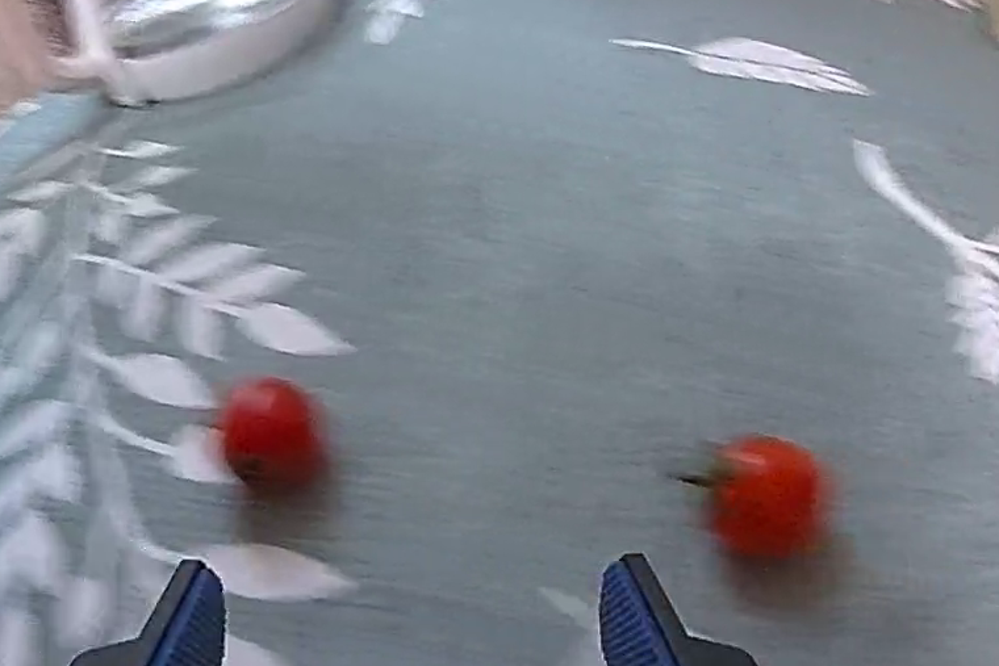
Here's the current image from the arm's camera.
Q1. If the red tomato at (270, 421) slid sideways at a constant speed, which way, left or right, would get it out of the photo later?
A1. right

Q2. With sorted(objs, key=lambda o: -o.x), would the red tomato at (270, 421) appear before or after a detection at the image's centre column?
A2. after

